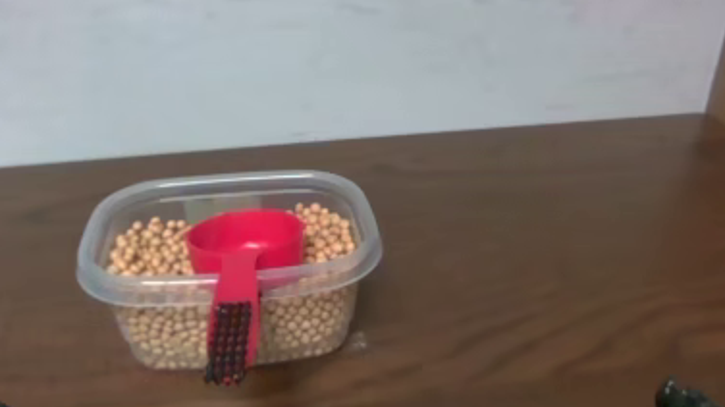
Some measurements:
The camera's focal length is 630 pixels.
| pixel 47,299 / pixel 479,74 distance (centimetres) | 45.0 |
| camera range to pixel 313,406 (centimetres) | 31.7 |
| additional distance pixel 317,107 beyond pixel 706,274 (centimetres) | 18.0 |
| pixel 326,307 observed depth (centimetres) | 32.6 |
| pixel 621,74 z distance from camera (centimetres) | 68.2 |
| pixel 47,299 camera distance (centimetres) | 39.1 |
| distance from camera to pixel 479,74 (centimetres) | 64.3 |
